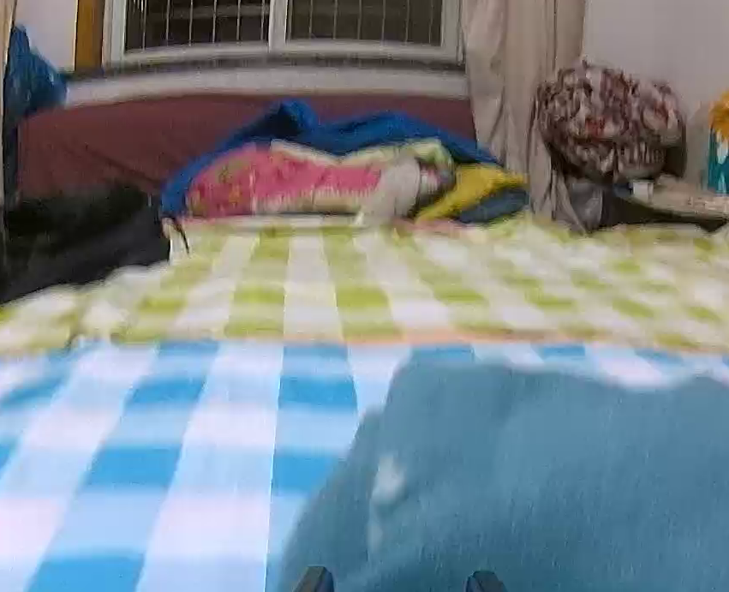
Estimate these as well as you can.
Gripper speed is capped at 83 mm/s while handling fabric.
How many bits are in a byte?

Eight bits

Which is closer to where the photo was taken from, the spot at [45, 9] or the green checked blanket near [394, 278]?

the green checked blanket near [394, 278]

Can you tell how far the spot at [680, 233] is from the camera in cm? Spell it out.

one hundred thirty-three centimetres

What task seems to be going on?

The gripper seems to be handling or folding a plain teal-blue cloth on a bed.

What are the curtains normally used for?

They are used to cover a window for privacy and to block light.

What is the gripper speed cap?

83 mm/s

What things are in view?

There are green and blue checked cloths, a plain teal-blue cloth, a pile of colorful fabrics, a black item, curtains and a barred window.

